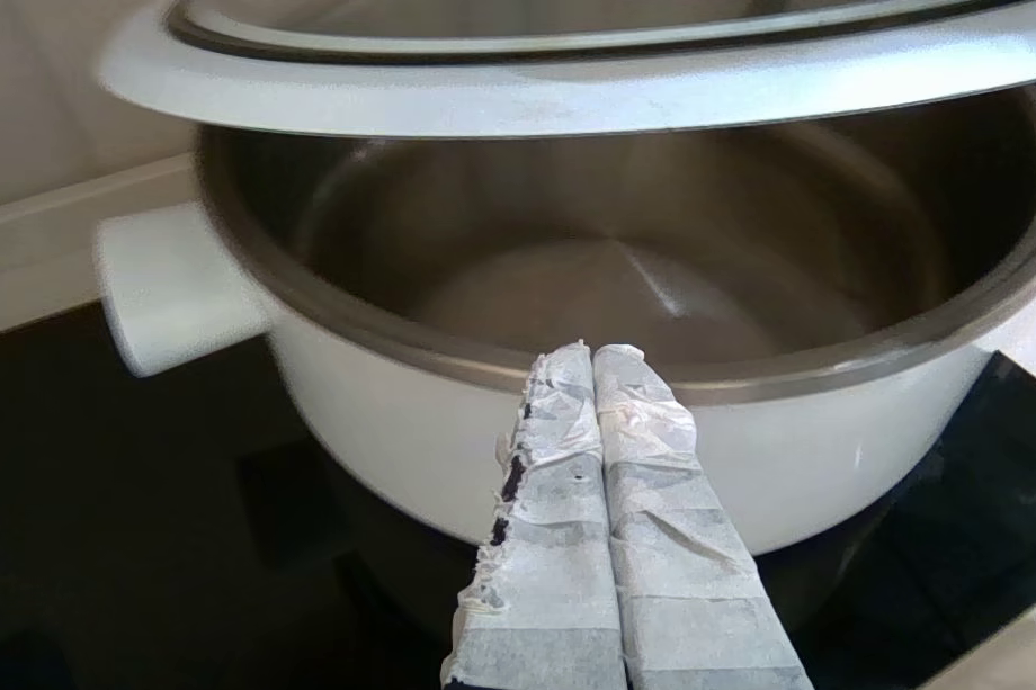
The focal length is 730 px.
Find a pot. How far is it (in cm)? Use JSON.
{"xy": [812, 254], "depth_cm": 35.9}
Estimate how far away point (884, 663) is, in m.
0.250
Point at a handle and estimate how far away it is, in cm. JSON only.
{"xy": [181, 296], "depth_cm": 24.2}
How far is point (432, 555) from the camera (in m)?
0.281
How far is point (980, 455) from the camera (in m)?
0.302
